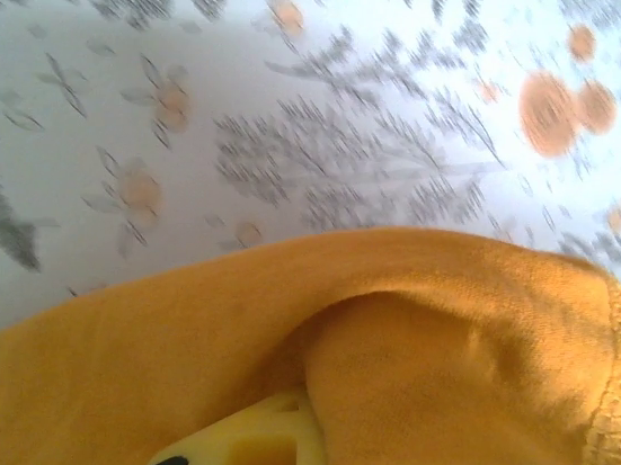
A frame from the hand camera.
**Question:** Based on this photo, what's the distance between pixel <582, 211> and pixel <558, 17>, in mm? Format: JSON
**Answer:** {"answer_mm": 111}

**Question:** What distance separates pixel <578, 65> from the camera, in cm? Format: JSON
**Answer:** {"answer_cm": 25.0}

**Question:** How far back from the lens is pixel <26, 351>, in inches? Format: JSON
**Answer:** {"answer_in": 5.2}

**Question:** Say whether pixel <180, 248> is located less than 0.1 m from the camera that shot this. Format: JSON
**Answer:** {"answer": false}

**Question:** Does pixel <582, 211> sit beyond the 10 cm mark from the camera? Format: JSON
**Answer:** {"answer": true}

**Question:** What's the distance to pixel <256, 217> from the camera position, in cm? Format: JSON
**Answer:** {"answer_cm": 17.4}

